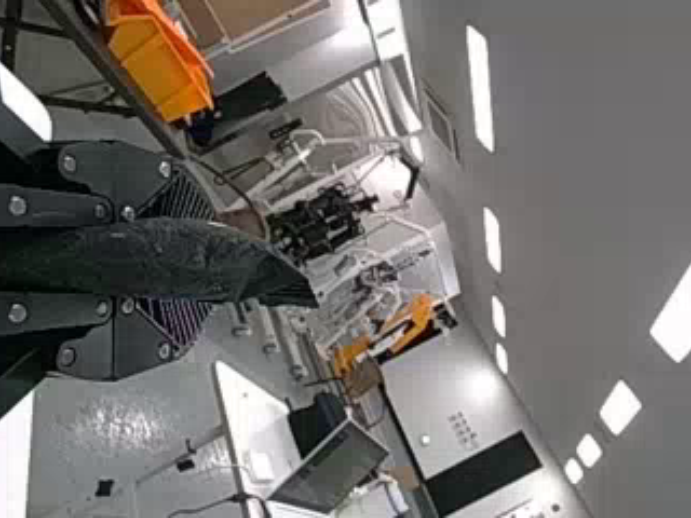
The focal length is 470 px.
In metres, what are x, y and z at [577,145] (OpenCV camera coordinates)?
(1.564, -0.765, 3.072)

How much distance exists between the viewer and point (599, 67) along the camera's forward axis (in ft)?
8.219

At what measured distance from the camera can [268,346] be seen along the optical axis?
395.1 centimetres

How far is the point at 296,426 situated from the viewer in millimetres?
1350

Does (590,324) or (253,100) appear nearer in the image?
(590,324)

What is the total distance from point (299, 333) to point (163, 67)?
3.936 metres

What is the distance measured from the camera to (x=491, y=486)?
796.0cm

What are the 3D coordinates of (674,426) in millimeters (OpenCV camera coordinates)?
(2654, 1352, 3631)

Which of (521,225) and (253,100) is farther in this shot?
(253,100)

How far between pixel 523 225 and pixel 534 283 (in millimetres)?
883

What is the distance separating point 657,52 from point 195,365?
9.202 ft

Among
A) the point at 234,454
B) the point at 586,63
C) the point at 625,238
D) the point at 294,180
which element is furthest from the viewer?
the point at 294,180

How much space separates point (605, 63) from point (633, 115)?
0.318 metres

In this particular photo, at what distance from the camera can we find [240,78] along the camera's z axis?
18.145ft

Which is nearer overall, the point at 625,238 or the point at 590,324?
the point at 625,238

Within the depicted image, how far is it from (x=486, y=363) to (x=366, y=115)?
5.222 meters

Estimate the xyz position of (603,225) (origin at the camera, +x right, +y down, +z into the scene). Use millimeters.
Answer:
(1845, -240, 3255)

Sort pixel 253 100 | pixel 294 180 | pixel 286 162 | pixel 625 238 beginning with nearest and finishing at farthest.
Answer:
pixel 625 238
pixel 286 162
pixel 294 180
pixel 253 100

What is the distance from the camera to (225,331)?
3.322m

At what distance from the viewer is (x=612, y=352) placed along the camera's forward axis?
4115 millimetres

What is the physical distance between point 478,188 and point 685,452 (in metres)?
3.257

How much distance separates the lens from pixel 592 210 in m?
3.289

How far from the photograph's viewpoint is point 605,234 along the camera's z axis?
3265mm
